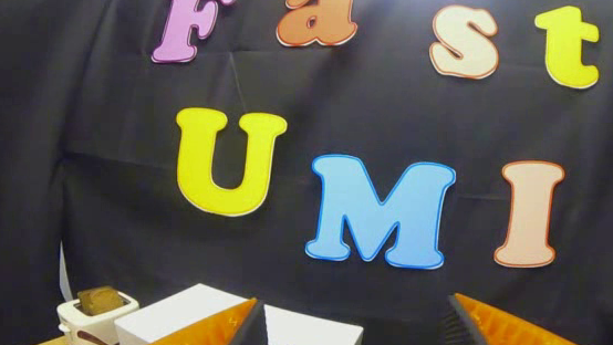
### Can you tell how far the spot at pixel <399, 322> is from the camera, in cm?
78.2 centimetres from the camera.

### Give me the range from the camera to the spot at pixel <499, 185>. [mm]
759 millimetres or so.

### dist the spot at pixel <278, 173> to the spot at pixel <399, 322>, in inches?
They're about 20.6 inches apart.

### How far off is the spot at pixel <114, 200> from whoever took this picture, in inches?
The depth is 40.7 inches.

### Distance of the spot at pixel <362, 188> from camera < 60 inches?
yes

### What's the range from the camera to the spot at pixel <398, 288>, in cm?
79.3 centimetres from the camera.

